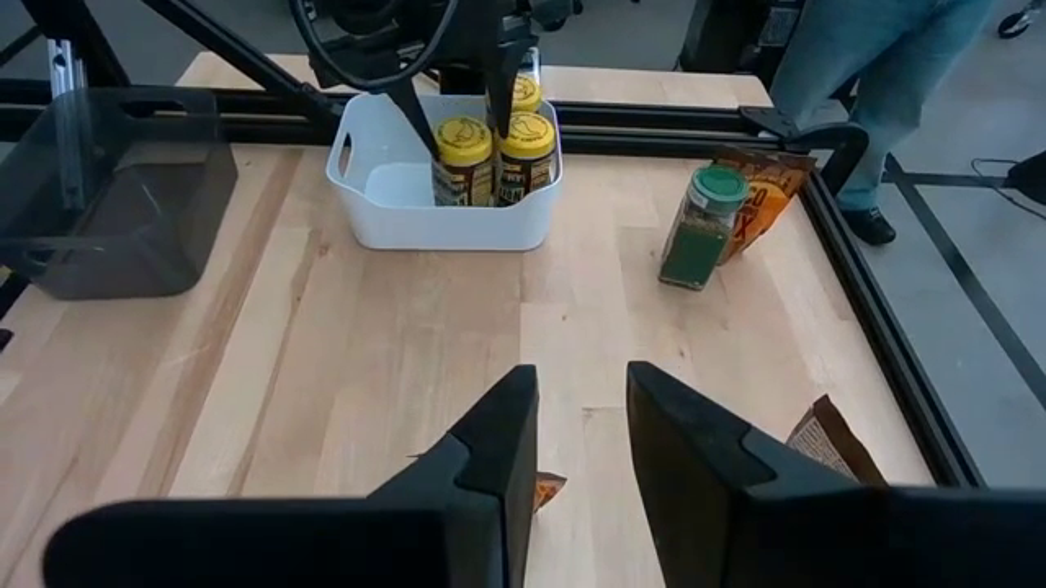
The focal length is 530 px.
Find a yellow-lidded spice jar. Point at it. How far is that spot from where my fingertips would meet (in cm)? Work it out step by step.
Where the fingertips would meet: pixel (576, 385), depth ≈ 10.9 cm
Yellow-lidded spice jar: pixel (463, 170), depth ≈ 41.9 cm
Ahead = object depth - fingertip depth = 41.9 - 10.9 = 31.0 cm
Right of the fingertips ≈ -5.9 cm
Down from the fingertips ≈ -11.7 cm
Straight-line distance = sqrt(ahead^2 + right^2 + down^2) = sqrt(31.0^2 + (-5.9)^2 + (-11.7)^2) = 33.7 cm
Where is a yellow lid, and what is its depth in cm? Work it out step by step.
Location: (463, 133)
Edges: (437, 141), (491, 141)
Size in the image = 491 - 437 = 54 px
Physical size ≈ 4.2 cm
Distance from the camera = focal length * physical size / size in the image = 530 * 4.2 / 54 = 41.2 cm
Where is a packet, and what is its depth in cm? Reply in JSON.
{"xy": [775, 172], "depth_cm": 42.6}
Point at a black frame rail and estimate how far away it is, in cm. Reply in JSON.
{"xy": [285, 115], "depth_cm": 58.7}
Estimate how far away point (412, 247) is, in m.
0.474
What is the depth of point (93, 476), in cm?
35.1
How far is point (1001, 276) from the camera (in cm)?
169.9
